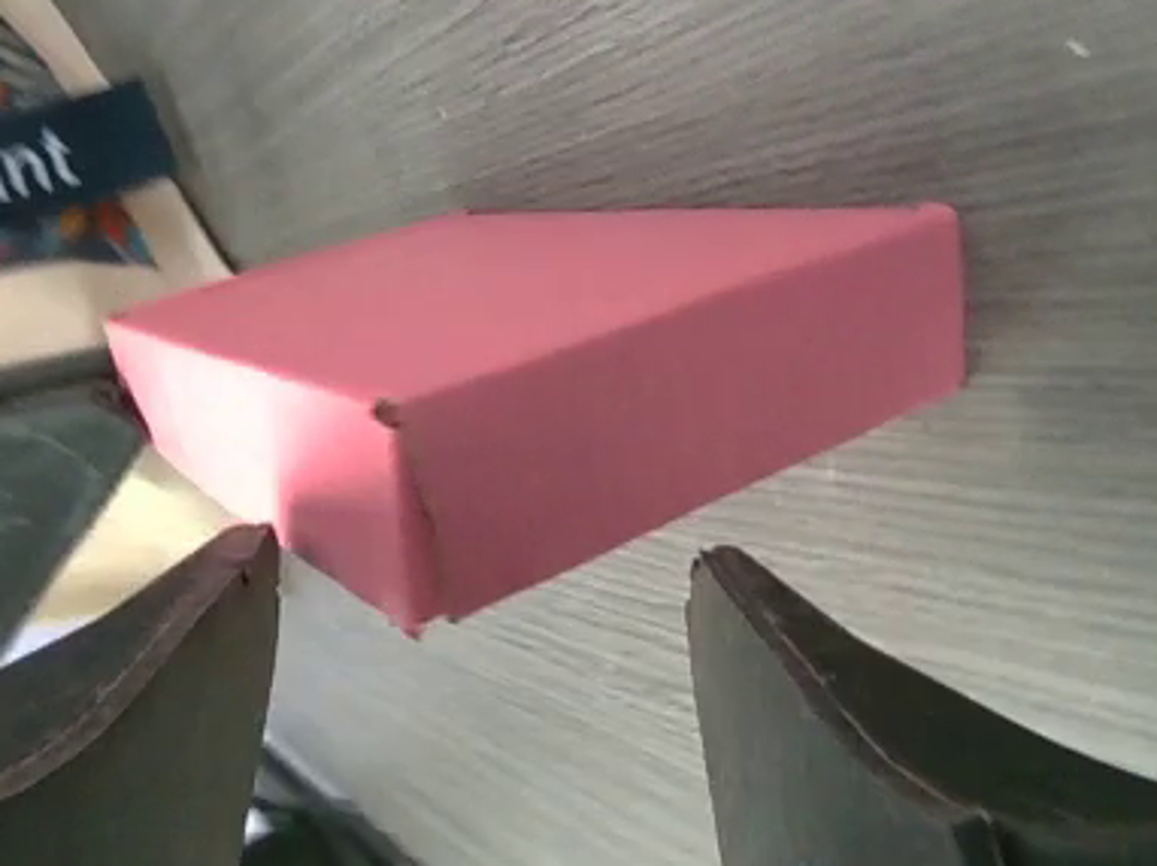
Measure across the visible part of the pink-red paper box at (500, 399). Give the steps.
Actual size ≈ 10.8 cm
Endpoints: (205, 489), (959, 261)
Apparent size = √((959 − 205)² + (489 − 261)²) = 788 px
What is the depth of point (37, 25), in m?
0.491
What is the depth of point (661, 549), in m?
0.232
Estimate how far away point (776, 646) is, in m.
0.104
